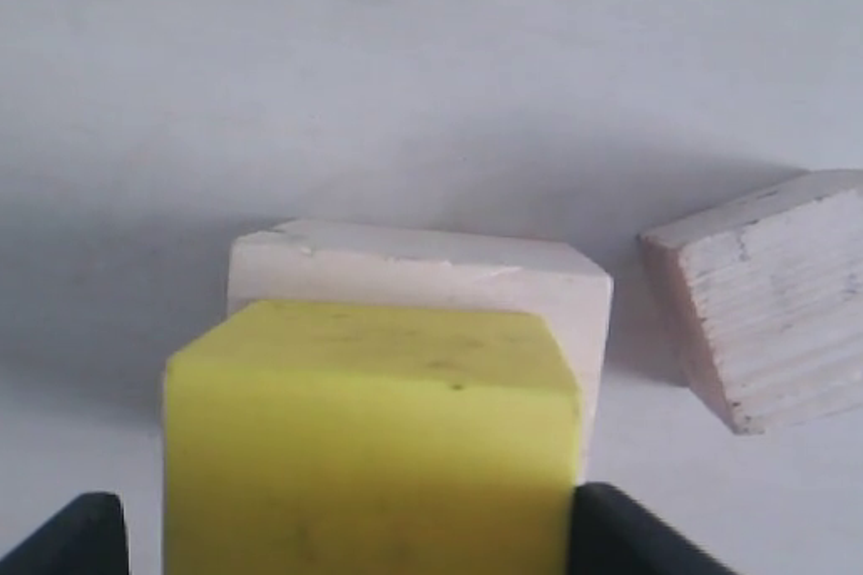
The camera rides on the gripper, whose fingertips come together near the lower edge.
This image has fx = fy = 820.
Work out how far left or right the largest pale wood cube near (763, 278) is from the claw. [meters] 0.098 metres right
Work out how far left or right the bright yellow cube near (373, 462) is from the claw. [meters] 0.004 metres right
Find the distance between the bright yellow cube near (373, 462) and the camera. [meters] 0.119 metres
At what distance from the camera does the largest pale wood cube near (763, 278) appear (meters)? 0.191 metres
